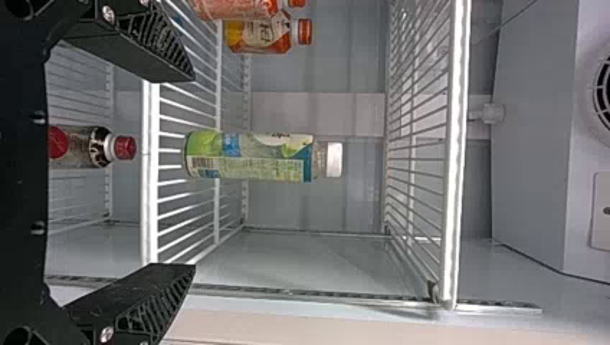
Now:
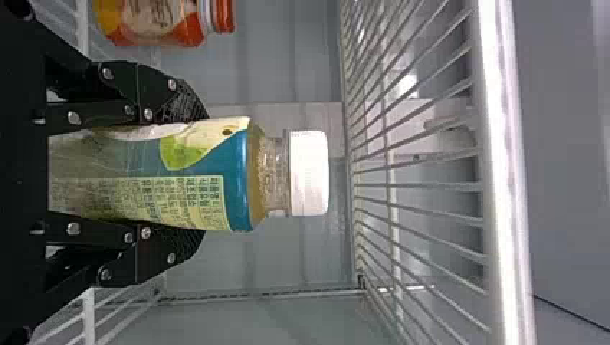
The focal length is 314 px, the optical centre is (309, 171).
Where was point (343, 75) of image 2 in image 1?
[388, 72]
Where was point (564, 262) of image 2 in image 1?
[538, 225]
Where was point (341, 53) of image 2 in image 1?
[388, 55]
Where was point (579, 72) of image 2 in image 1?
[563, 87]
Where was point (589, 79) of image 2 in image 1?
[568, 94]
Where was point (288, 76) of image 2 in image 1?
[344, 71]
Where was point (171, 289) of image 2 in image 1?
[250, 222]
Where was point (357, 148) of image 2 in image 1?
[393, 131]
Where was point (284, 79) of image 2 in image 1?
[341, 73]
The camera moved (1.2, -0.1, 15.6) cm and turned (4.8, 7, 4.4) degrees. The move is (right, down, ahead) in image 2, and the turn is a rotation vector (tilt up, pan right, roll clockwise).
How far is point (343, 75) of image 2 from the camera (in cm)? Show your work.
Match in image 1: (388, 72)
Lens distortion: small
Without the rotation = (388, 72) rotated by (-4.8, -7, -4.4) degrees = (341, 98)
Disparity in y = 98 - 75 = 23 px
Pixels from centre = 98 - 171 = -73 px
Depth = (focal length * move down - pixels from centre * move ahead) / disparity = (314 * (-0.1) - (-73) * 15.6) / 23 = (-31.4 - (-1138.8)) / 23 = 1107.4 / 23 = 48.1 cm
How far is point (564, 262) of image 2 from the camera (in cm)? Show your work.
Match in image 1: (538, 225)
Lens distortion: small
Without the rotation = (538, 225) rotated by (-4.8, -7, -4.4) degrees = (491, 232)
Disparity in x = 491 - 564 = -73 px
Pixels from centre = 491 - 309 = 182 px
Depth = (focal length * move right - pixels from centre * move ahead) / disparity = (314 * 1.2 - 182 * 15.6) / (-73) = (376.8 - 2839.2) / (-73) = -2462.4 / (-73) = 33.7 cm
